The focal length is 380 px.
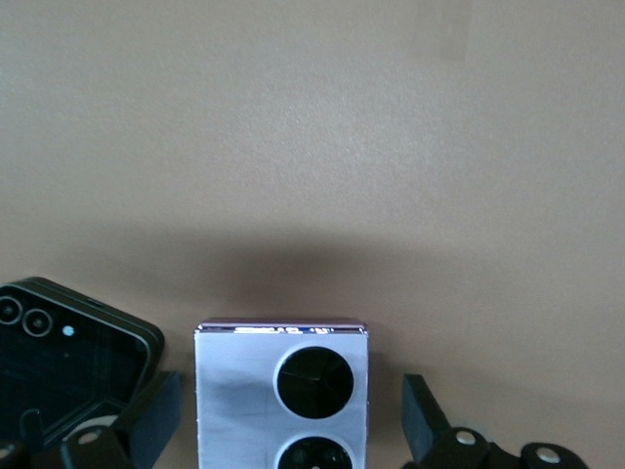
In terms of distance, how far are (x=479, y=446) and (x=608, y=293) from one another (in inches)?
4.61

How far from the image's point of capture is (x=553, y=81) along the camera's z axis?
16.1cm

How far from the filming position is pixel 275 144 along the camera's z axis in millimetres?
164

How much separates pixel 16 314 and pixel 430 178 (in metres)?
0.186

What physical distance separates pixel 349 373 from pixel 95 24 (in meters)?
0.183

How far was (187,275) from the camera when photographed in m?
0.171

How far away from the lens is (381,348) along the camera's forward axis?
0.570 feet

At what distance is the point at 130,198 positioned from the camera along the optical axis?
0.167 m

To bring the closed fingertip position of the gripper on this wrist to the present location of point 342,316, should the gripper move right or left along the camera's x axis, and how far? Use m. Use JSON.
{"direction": "right", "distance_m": 0.022}

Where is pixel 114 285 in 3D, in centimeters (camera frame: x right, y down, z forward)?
(-9.2, 2.1, 17.2)

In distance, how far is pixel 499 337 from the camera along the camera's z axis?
0.566ft

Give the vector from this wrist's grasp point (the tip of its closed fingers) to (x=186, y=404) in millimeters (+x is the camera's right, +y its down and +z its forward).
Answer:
(-51, 16, 14)

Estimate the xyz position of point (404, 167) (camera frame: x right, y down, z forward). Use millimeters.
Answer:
(39, -31, 165)

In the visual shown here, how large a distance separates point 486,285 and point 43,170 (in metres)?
0.205

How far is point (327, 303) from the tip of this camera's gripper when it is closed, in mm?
37

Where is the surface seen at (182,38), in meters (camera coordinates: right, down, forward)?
(-0.057, -0.085, 0.160)

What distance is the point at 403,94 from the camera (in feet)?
0.530

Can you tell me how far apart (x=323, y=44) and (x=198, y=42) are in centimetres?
5.3

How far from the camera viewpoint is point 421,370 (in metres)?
0.175

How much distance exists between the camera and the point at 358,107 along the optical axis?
16.2cm

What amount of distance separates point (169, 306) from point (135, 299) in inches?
0.63

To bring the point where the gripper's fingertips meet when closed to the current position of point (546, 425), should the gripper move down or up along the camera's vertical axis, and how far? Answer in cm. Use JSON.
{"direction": "down", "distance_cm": 2.6}
